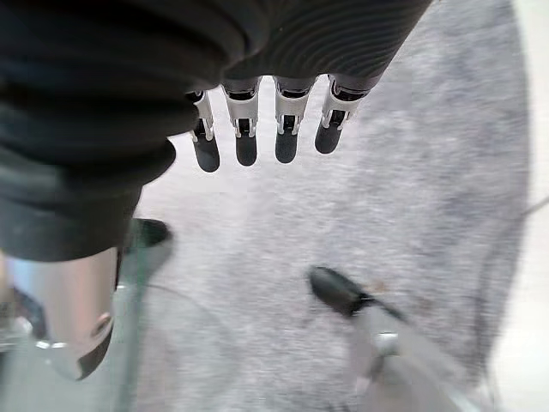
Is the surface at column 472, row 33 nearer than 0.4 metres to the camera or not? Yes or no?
No.
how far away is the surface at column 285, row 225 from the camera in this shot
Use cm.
Roughly 63.9 centimetres.
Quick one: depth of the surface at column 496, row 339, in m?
Roughly 0.507 metres.
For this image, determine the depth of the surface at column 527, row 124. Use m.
Roughly 0.567 metres.
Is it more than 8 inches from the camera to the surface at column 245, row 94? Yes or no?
No.
